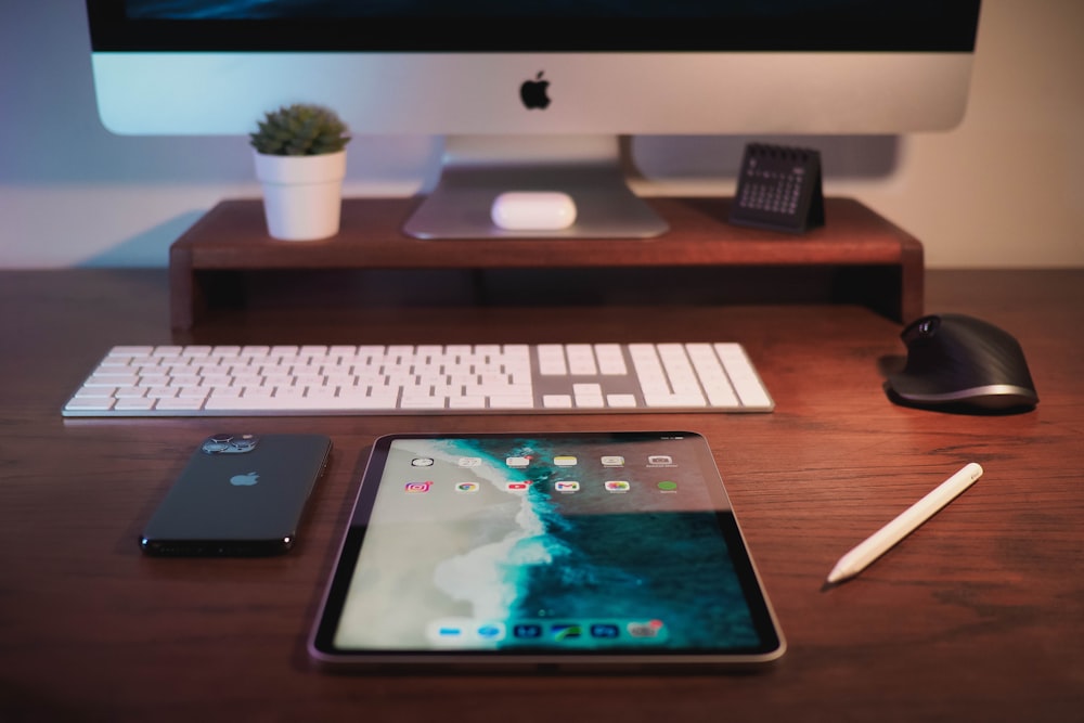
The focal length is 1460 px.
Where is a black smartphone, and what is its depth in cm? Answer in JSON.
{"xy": [239, 496], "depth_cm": 73.0}
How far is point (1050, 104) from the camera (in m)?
1.138
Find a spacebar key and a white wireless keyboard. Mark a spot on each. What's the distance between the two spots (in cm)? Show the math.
Spacebar key: at (297, 403), depth ≈ 83.2 cm
White wireless keyboard: at (415, 381), depth ≈ 86.1 cm
Difference in the image plane ≈ 6.6 cm
Depth difference = 86.1 - 83.2 = 2.9 cm
Distance = √(difference in the image plane² + depth difference²) = √(6.6² + 2.9²) = 7.2 cm
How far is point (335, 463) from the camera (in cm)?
78.1
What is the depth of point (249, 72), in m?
0.960
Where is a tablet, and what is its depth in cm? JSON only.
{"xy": [543, 558], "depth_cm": 68.3}
